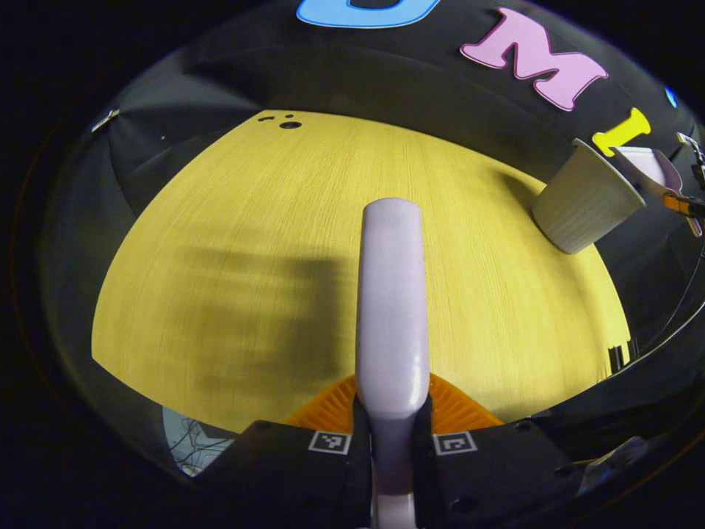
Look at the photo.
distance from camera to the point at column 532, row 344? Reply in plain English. Depth: 0.236 m.
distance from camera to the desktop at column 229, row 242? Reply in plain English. Depth: 0.263 m.
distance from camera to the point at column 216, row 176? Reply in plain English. Depth: 0.327 m.
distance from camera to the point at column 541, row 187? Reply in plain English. Depth: 0.535 m.
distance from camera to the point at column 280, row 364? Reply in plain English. Depth: 0.197 m.
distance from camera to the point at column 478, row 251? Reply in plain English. Depth: 0.315 m.
